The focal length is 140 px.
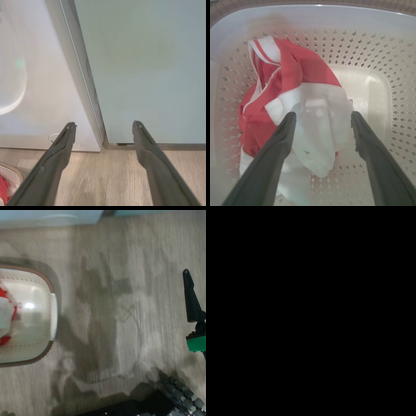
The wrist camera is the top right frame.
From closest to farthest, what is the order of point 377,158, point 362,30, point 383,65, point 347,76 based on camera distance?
point 377,158, point 362,30, point 383,65, point 347,76

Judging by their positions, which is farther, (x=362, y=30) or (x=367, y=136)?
(x=362, y=30)

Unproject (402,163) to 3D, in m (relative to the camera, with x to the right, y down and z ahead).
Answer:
(0.140, 0.095, 0.209)

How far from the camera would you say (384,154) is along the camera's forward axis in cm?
6.5

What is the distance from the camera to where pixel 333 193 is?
0.697ft

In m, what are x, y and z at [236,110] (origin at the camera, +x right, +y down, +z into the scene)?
(-0.111, 0.010, 0.219)

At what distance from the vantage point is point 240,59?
0.187 metres

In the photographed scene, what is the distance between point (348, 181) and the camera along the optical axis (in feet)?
0.772

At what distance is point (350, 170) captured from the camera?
10.25 inches

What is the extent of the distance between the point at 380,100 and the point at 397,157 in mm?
110

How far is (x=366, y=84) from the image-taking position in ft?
0.914

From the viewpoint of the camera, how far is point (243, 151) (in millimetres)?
205

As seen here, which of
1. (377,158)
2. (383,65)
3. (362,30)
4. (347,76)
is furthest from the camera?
(347,76)

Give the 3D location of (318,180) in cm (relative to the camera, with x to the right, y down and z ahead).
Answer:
(1.0, 13.2, 24.1)

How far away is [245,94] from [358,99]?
0.200 m

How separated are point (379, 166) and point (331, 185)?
0.197 meters

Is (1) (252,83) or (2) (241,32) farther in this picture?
(1) (252,83)

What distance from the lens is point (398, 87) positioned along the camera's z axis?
0.221 m

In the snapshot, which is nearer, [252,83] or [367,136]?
[367,136]

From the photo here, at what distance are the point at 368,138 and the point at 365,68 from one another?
0.650ft

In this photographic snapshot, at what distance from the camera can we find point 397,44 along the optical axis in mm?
164

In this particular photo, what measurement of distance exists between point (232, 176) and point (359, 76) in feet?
0.853

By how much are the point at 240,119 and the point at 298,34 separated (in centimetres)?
15.1
